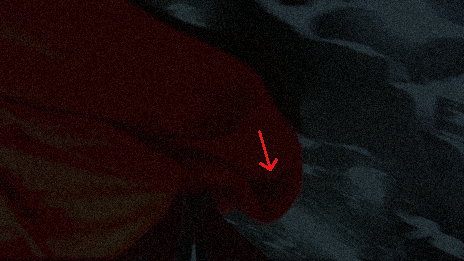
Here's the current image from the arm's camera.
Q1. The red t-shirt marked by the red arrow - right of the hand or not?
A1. Yes

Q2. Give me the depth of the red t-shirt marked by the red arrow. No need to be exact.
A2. About 13 cm

